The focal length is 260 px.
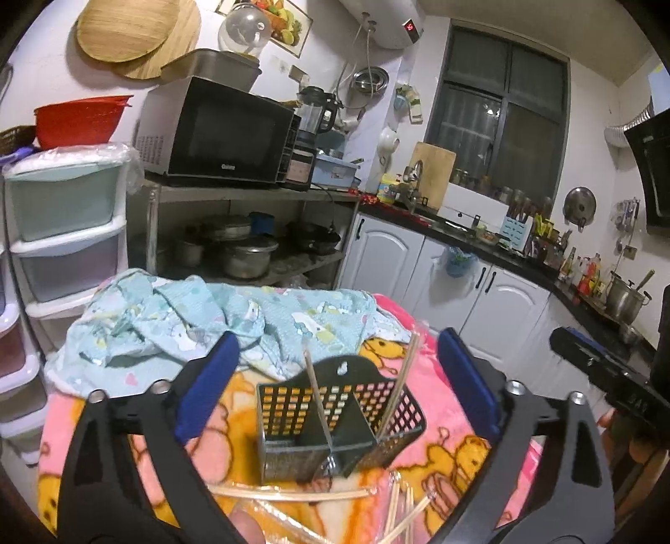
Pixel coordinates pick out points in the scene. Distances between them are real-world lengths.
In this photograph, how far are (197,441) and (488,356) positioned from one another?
1.559 m

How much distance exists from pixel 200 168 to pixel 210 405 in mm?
646

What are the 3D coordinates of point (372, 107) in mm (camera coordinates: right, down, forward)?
(268, -1124, 1555)

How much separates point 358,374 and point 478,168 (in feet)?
6.626

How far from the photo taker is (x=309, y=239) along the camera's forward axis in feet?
4.443

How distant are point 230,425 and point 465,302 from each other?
135.3cm

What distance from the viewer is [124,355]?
0.940ft

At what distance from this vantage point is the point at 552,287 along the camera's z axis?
1.032m

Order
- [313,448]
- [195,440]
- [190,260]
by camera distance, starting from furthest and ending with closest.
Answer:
1. [190,260]
2. [195,440]
3. [313,448]

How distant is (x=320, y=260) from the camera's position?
4.404 feet

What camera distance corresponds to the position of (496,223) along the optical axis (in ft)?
5.222

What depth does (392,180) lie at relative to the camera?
72.24 inches

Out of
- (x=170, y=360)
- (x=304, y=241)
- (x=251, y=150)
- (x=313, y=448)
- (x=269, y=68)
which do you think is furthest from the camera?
(x=304, y=241)

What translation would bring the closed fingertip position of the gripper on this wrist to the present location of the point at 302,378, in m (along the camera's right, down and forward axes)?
(-0.031, 0.077, 0.112)

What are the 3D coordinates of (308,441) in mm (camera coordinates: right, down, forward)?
(-29, 198, 244)

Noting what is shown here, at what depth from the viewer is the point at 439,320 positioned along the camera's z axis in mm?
1407

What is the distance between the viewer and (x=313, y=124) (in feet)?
3.057

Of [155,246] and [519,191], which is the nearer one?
[155,246]

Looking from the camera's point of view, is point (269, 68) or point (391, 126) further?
point (391, 126)

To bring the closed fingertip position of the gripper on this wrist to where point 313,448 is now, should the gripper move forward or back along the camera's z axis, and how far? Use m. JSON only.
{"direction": "forward", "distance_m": 0.061}

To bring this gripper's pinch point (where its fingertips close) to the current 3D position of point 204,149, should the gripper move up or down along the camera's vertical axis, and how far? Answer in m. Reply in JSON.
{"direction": "up", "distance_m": 0.335}

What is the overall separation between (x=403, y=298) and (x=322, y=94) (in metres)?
1.170

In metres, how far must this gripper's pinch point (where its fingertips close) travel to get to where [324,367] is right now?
0.132

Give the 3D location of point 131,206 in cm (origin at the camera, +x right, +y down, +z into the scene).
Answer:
(-73.5, -22.1, 70.3)

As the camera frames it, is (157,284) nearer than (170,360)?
No

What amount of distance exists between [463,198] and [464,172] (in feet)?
0.702

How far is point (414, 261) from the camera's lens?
1.407m
